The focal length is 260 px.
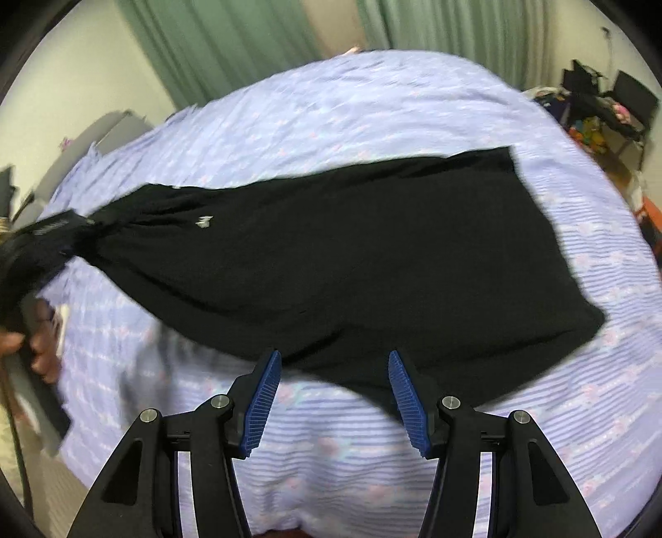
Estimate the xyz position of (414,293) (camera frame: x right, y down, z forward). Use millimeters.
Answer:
(70, 9, 213)

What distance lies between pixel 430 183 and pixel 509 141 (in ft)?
0.750

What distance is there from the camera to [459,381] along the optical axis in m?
0.171

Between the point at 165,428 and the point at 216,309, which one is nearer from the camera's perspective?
the point at 165,428

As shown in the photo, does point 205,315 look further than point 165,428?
Yes

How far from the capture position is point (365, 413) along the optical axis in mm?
183

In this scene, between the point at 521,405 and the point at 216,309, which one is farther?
the point at 216,309

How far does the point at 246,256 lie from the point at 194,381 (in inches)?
5.91

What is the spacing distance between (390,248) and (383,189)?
88mm

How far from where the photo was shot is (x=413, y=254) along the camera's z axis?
23.0 centimetres

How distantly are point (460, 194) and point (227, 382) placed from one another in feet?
1.049

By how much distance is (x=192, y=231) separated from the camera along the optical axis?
30.9 centimetres

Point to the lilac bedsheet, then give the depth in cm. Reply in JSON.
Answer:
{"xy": [372, 95], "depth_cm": 45.9}

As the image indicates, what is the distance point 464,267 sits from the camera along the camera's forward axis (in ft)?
0.693

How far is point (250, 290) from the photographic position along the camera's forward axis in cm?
24.6

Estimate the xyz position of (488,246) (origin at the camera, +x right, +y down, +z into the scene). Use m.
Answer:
(0.150, -0.035, 0.214)

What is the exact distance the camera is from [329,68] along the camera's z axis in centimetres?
71.9

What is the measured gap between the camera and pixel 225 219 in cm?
31.0
